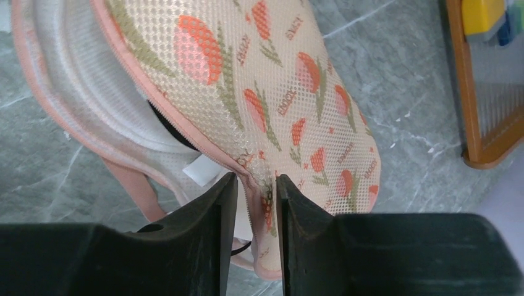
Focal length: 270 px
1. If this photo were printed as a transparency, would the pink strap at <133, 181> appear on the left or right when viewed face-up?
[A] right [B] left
[B]
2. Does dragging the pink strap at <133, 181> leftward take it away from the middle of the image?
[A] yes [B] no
[A]
